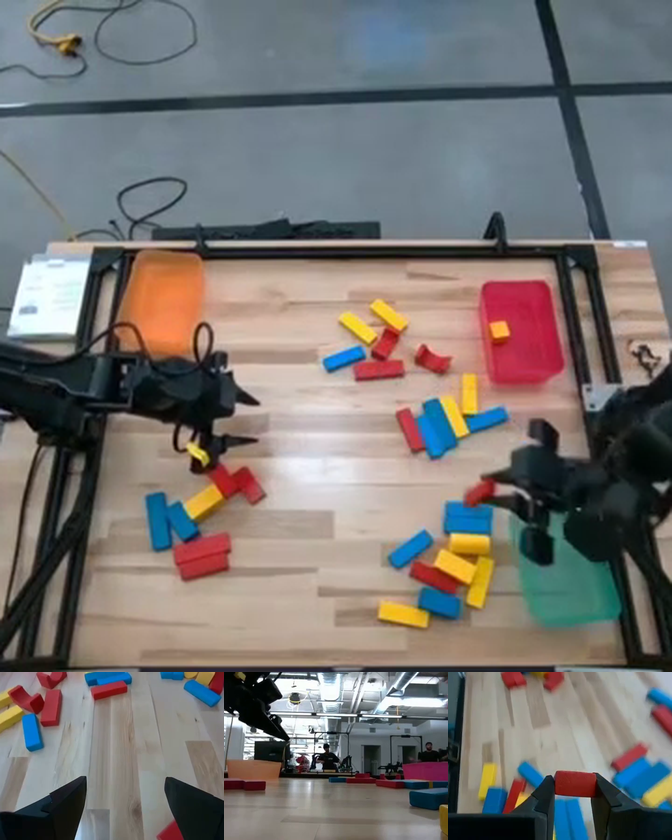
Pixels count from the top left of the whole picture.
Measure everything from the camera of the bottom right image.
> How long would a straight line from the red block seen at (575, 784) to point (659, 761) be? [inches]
10.6 inches.
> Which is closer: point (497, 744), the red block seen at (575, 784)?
The red block seen at (575, 784).
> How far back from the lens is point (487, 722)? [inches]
15.4 inches.
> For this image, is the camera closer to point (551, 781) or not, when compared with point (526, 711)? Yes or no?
Yes.
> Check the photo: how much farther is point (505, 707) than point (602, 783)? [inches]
12.7 inches.
